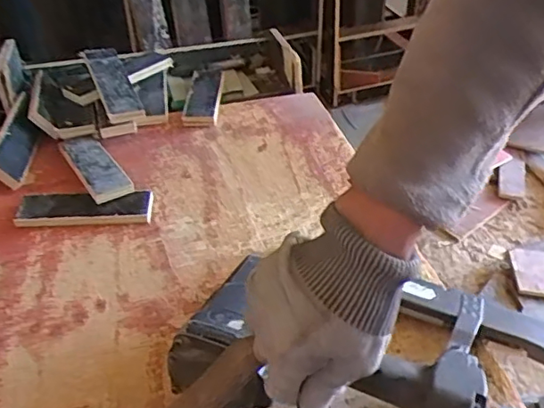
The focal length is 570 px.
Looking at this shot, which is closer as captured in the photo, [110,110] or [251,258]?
[251,258]

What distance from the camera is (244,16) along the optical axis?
147.2 cm

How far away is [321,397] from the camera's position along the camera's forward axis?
39.6 centimetres

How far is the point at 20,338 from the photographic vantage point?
57.5 centimetres

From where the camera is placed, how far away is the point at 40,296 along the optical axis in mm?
616

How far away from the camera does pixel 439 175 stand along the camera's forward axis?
34.6 centimetres

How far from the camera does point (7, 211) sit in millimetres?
710

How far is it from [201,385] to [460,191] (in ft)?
0.776

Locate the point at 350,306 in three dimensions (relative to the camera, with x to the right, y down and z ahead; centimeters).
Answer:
(4.9, 6.3, 35.6)

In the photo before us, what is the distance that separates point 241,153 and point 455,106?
49.5cm

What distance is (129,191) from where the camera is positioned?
0.723 m

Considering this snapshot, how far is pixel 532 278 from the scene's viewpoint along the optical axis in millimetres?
1441

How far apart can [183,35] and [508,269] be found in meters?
1.016

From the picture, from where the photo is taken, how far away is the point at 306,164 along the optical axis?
2.595ft

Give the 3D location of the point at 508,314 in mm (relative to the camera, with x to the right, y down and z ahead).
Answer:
(566, 263, 1372)

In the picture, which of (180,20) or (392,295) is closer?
(392,295)

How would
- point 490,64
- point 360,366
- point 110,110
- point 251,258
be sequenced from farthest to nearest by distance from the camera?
point 110,110 → point 251,258 → point 360,366 → point 490,64

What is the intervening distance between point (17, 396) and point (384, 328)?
14.29 inches

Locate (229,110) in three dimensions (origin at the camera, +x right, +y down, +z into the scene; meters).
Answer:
(-0.067, -0.148, 0.905)

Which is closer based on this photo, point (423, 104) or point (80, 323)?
point (423, 104)

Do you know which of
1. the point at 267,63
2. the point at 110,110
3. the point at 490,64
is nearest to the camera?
the point at 490,64

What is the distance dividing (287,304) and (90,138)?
0.539 meters

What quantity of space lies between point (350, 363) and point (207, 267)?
308 millimetres
